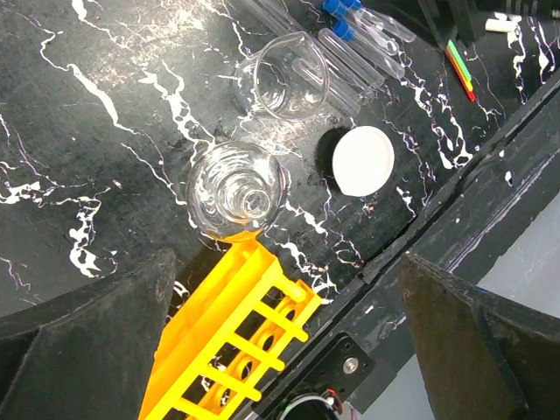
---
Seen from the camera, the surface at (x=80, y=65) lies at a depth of 27.5 cm.
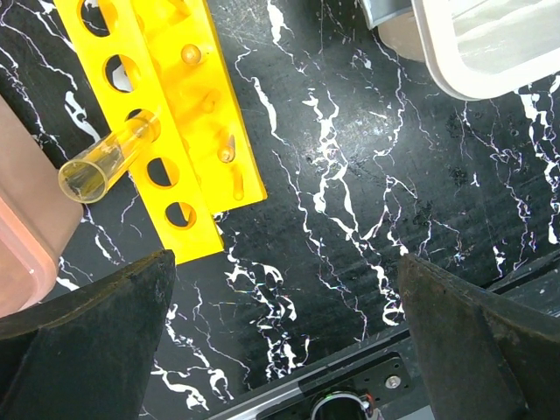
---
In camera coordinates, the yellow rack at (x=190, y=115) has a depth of 30.9 cm.
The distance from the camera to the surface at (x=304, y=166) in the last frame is 35.2 cm.
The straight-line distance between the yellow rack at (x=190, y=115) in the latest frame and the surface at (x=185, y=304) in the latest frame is 19.8 cm.
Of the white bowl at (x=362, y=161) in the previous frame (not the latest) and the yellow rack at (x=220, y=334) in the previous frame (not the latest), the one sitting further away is the white bowl.
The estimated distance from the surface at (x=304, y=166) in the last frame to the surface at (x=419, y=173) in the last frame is 11.4 cm.
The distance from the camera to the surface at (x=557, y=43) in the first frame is 44.0 cm.
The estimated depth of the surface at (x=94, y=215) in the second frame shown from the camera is 34.9 cm.
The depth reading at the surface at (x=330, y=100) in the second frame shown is 33.1 cm.
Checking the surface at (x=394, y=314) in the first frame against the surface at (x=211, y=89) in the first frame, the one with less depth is the surface at (x=211, y=89) in the first frame.
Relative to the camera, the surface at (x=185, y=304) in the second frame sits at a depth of 39.6 cm.
